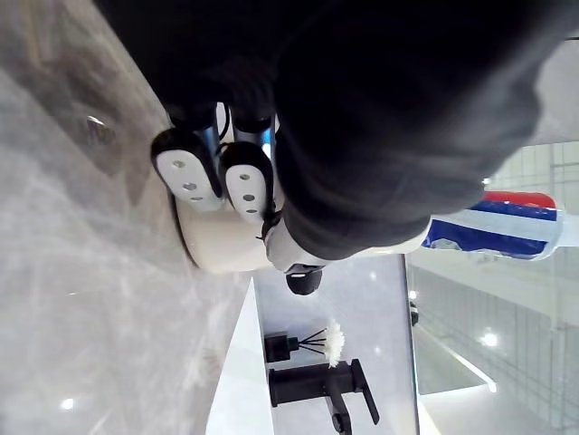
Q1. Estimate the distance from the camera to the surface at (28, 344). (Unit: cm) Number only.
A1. 7.1

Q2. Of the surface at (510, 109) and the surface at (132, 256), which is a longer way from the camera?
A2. surface at (132, 256)

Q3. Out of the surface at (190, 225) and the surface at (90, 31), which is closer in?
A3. surface at (90, 31)

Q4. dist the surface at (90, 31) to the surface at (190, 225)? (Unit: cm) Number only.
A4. 9.8

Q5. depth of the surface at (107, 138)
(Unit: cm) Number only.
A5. 10.8

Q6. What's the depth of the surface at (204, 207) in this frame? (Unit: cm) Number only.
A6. 12.7

